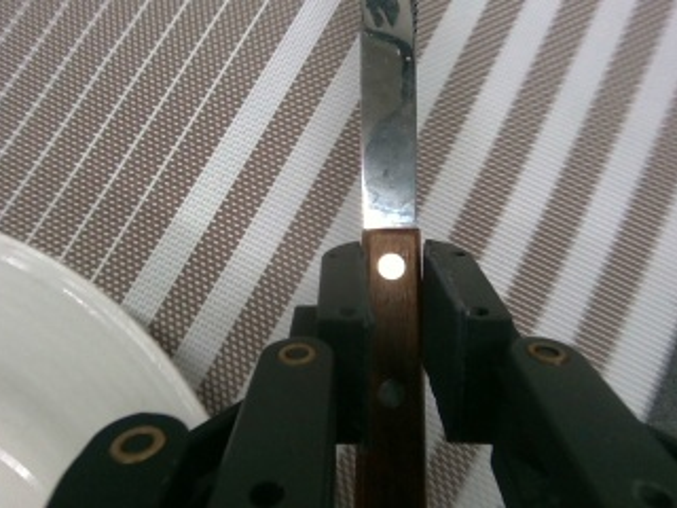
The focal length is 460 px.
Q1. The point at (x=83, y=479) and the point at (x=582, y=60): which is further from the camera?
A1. The point at (x=582, y=60).

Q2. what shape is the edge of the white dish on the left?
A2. curved, like part of a circle

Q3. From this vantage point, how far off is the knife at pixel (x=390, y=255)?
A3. 9.2 centimeters.

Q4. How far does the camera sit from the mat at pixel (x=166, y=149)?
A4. 15.1 centimeters.

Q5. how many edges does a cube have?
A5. 12 edges

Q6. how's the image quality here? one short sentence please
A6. the photo is a bit soft and grainy, but the main things are easy to make out.

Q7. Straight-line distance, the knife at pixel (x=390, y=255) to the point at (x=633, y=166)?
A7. 10.2 centimeters.

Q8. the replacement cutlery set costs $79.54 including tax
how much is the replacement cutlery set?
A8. $79.54

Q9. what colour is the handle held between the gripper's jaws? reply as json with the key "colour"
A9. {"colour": "brown"}

